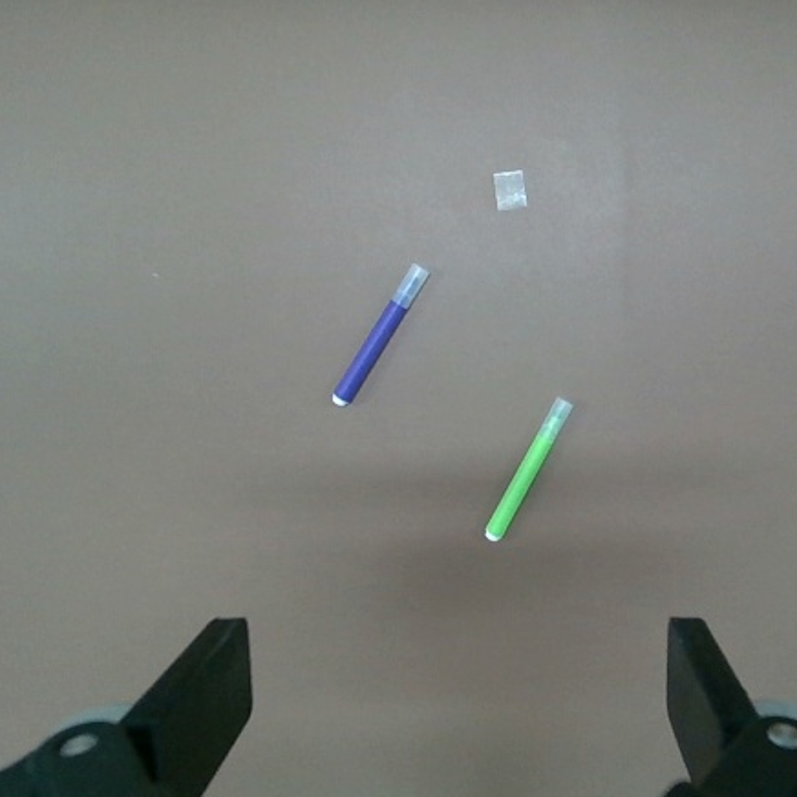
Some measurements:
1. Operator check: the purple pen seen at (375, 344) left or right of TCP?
Going by the photo, left.
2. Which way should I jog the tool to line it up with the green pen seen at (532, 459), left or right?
Right, as far as I can tell.
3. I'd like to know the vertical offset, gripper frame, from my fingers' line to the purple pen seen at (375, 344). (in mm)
You need 43 millimeters up.
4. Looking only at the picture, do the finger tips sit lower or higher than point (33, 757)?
In the picture, the finger tips appear higher than point (33, 757).
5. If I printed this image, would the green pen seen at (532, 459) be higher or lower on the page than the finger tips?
The green pen seen at (532, 459) is higher in the image.
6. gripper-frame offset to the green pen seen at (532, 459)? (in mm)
Move the gripper 32 millimeters right, 50 millimeters down and 413 millimeters forward.
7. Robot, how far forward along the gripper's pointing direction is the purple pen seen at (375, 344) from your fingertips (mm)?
About 420 millimeters.
